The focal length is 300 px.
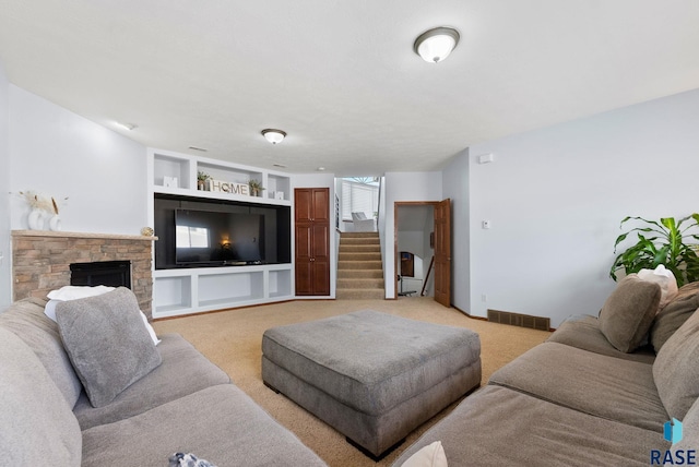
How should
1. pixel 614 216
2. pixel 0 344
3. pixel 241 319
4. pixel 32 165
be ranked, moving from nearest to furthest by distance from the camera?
pixel 0 344
pixel 32 165
pixel 614 216
pixel 241 319

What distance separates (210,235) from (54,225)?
215 centimetres

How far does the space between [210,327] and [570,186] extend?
4930 millimetres

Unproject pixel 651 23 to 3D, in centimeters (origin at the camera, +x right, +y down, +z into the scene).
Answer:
(198, -138, 194)

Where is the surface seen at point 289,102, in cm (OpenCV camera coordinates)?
(-60, -132, 296)

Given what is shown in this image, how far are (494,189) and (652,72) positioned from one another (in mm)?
1922

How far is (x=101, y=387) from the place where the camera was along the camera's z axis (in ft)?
4.06

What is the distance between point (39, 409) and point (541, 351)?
6.95 ft

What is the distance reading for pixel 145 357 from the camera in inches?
58.2

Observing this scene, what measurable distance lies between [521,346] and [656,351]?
1616 millimetres

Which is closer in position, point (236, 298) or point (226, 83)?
point (226, 83)

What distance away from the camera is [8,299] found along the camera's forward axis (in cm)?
239

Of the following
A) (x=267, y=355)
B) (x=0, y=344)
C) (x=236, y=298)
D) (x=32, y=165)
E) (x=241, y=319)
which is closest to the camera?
(x=0, y=344)

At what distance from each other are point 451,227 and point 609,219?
2.14 metres

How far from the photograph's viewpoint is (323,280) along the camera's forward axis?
5.88 meters

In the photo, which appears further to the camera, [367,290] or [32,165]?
[367,290]

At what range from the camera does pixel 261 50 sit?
217 centimetres

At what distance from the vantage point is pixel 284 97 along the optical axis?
287cm

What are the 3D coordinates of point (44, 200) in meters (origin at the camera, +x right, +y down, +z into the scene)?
(-2.87, -0.31, 2.78)

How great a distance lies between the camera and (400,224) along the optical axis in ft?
26.0

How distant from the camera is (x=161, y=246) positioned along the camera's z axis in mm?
4562

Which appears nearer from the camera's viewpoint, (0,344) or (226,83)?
(0,344)

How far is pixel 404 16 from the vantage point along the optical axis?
1843 millimetres
